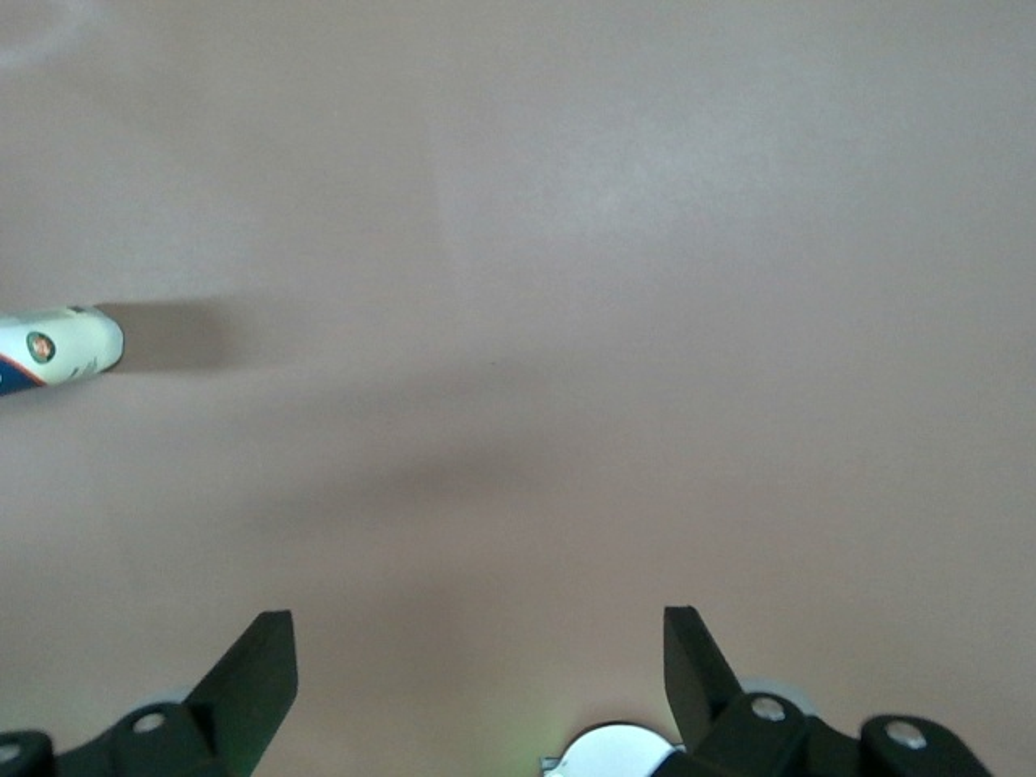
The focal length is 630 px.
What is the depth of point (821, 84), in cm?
58.9
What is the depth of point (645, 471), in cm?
67.6
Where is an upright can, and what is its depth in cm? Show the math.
Location: (57, 350)
Opposite edges: (55, 310), (64, 382)
Apparent span = √((64 - 55)² + (382 - 310)²) = 73 px
Real span ≈ 7.0 cm
Distance = focal length · real span / apparent span = 630 · 7.0 / 73 = 60.4 cm
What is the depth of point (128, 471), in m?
0.702
